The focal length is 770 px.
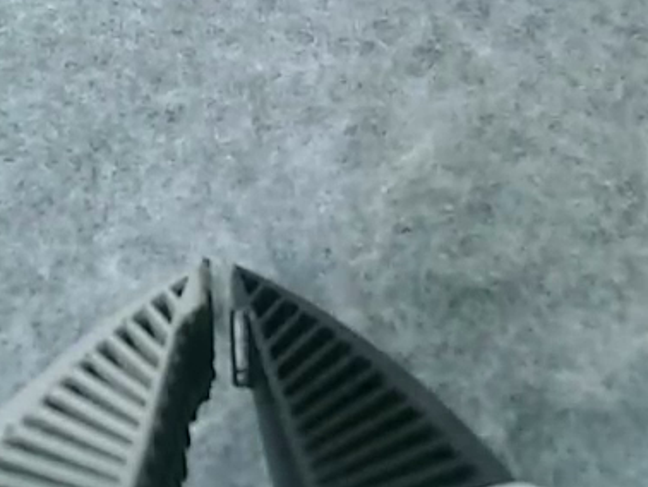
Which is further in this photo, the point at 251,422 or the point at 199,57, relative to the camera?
the point at 199,57

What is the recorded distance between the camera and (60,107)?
17.9 centimetres

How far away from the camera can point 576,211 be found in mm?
184

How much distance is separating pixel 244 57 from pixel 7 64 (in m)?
0.057

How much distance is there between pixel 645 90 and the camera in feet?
0.661

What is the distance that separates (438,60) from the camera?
198 mm

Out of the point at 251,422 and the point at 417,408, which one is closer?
the point at 417,408

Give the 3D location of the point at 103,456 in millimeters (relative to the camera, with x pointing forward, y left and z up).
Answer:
(89, 25, -24)

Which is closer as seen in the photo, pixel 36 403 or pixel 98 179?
pixel 36 403

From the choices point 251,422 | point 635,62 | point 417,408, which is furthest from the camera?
point 635,62

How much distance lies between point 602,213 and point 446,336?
5.1cm

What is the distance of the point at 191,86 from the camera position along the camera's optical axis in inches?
7.30

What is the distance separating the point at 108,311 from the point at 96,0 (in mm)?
84

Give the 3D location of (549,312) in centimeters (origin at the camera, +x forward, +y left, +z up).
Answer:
(17.3, -4.9, -1.5)

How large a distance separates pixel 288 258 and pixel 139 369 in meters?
0.070

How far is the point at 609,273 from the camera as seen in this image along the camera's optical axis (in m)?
0.178

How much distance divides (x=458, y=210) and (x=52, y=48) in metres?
0.106

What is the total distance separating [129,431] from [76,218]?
0.086 metres

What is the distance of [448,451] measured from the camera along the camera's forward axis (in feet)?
0.291

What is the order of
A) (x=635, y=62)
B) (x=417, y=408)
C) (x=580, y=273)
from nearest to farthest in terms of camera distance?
(x=417, y=408) → (x=580, y=273) → (x=635, y=62)

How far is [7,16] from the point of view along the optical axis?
0.188 metres

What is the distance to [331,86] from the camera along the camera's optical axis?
0.625ft

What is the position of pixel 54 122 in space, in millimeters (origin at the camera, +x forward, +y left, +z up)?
(177, 63, 28)
